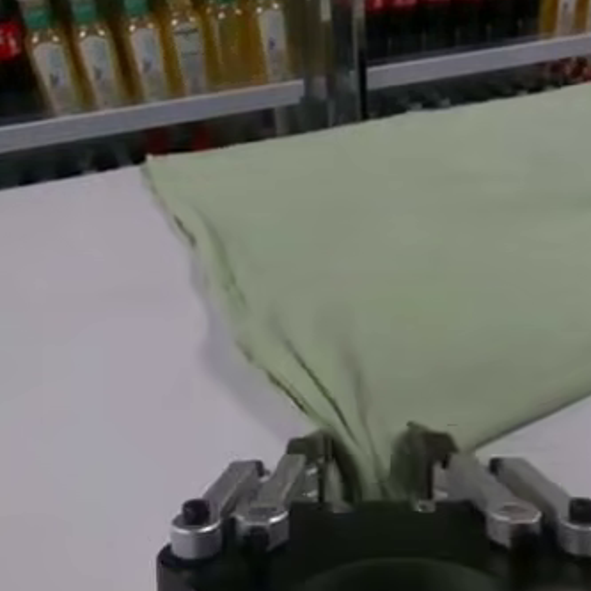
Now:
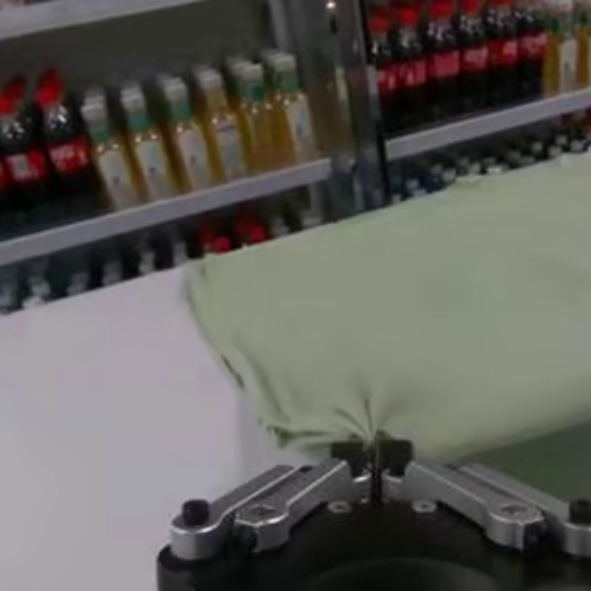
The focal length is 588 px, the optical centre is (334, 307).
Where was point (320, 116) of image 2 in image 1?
[296, 32]
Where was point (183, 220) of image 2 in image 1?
[133, 136]
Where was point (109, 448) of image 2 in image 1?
[5, 383]
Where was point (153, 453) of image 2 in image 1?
[65, 394]
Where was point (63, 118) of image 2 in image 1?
out of view
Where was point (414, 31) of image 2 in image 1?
out of view
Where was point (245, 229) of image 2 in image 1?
hidden
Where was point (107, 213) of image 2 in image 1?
[42, 119]
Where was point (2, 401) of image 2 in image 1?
out of view
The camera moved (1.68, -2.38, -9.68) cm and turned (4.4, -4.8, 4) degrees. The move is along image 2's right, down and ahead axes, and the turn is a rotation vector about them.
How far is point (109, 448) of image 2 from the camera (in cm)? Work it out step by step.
Match in image 1: (5, 383)
Lens distortion: small
Without the rotation = (5, 383) rotated by (-4.4, 4.8, -4) degrees = (70, 446)
Disparity in x = 70 - 109 = -39 px
Pixels from centre = 70 - 334 = -264 px
Depth = (focal length * move right - pixels from centre * move ahead) / disparity = (588 * 1.68 - (-264) * (-9.68)) / (-39) = (987.84 - 2555.52) / (-39) = -1567.68 / (-39) = 40.2 cm
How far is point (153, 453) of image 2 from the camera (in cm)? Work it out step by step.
Match in image 1: (65, 394)
Lens distortion: small
Without the rotation = (65, 394) rotated by (-4.4, 4.8, -4) degrees = (127, 454)
Disparity in x = 127 - 153 = -26 px
Pixels from centre = 127 - 334 = -207 px
Depth = (focal length * move right - pixels from centre * move ahead) / disparity = (588 * 1.68 - (-207) * (-9.68)) / (-26) = (987.84 - 2003.76) / (-26) = -1015.92 / (-26) = 39.1 cm
